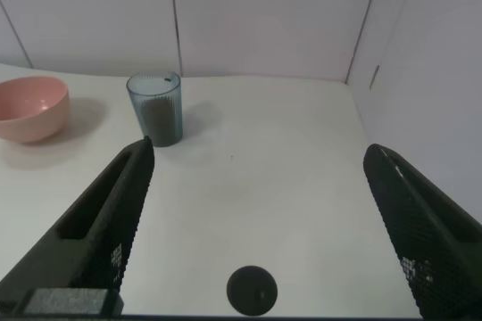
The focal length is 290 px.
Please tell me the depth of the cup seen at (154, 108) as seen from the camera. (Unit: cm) About 45 cm.
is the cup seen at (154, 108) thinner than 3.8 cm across No.
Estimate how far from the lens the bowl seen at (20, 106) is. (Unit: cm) 54 cm, roughly.
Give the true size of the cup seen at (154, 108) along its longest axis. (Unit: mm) Best guess, 125 mm.
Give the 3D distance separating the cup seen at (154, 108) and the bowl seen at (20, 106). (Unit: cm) Estimated: 30 cm.
